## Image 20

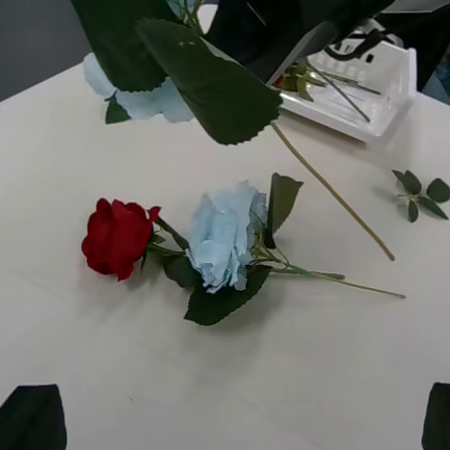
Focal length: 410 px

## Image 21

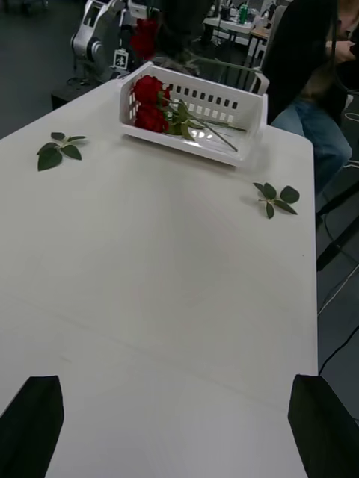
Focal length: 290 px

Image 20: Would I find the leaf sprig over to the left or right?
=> Right
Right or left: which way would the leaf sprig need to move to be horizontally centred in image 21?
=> Left
